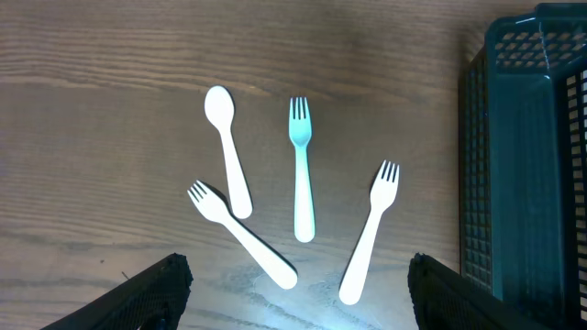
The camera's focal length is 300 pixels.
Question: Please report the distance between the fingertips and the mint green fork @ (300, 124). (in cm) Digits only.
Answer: 25.7

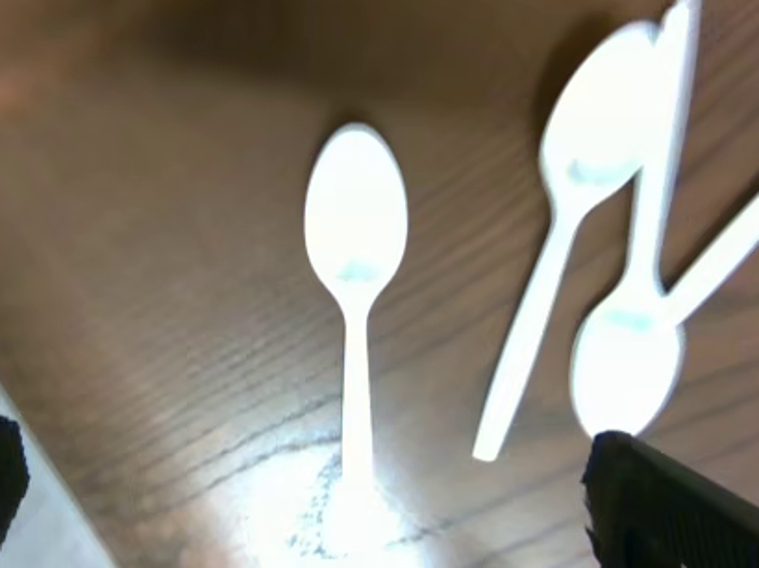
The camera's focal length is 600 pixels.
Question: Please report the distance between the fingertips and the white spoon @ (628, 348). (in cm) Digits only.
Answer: 18.9

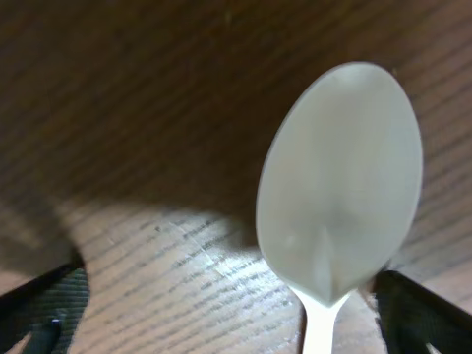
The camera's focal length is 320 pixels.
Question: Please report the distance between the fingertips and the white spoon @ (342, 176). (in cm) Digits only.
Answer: 4.7

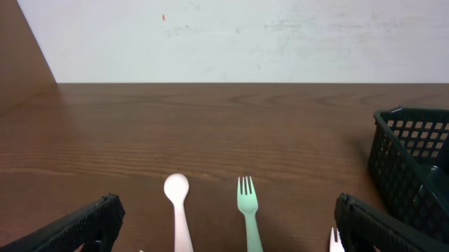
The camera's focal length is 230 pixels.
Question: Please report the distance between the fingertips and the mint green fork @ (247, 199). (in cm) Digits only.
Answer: 20.6

